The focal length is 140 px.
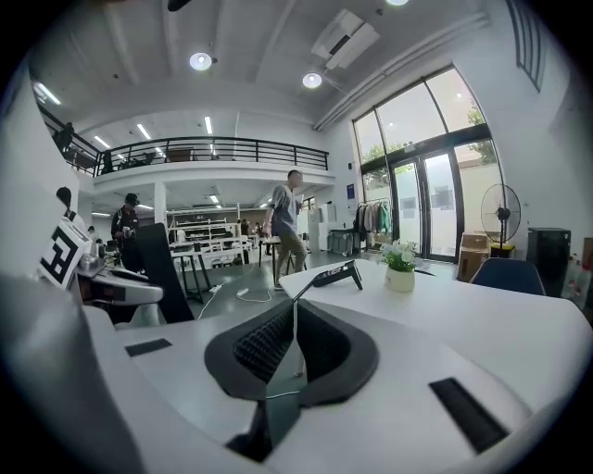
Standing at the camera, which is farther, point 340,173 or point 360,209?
point 340,173

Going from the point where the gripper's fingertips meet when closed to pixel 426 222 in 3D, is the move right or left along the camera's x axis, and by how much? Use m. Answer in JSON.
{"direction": "right", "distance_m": 2.937}

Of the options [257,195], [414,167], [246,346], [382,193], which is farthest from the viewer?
[257,195]

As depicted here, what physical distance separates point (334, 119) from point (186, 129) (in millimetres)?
4974

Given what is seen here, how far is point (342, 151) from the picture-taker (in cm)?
418.0

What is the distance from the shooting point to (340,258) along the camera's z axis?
11.780 feet

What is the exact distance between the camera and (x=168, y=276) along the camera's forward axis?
16.0cm

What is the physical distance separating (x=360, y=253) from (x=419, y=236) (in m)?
1.633

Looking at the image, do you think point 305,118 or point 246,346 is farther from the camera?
point 305,118

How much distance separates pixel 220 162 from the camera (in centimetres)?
312.9

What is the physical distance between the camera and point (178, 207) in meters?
4.347

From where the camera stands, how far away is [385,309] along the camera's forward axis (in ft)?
1.147

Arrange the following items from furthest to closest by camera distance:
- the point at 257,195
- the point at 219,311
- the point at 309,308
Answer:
the point at 257,195 > the point at 219,311 > the point at 309,308

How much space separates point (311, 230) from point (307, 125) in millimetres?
4038

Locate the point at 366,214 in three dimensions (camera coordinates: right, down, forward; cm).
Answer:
(179.2, -48.2, 336.6)

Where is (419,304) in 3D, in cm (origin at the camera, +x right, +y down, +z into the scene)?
(38.5, 22.3, 32.9)

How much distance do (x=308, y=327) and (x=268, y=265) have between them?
355.3 cm

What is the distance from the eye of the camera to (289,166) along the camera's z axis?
397.6 centimetres

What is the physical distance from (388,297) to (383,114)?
4.882 m

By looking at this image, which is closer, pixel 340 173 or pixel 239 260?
pixel 239 260

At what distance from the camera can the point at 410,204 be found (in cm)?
281.3

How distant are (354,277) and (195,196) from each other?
565.1 centimetres

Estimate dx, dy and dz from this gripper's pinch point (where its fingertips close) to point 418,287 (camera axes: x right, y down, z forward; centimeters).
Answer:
(47.7, 15.7, 31.5)

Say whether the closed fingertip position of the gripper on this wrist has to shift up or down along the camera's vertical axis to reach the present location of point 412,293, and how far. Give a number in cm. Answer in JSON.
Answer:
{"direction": "down", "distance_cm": 16.4}

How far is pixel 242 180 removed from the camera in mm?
3661

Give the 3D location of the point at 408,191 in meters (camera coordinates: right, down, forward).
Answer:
(2.708, -1.019, 2.810)

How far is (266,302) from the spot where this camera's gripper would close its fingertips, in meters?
1.874
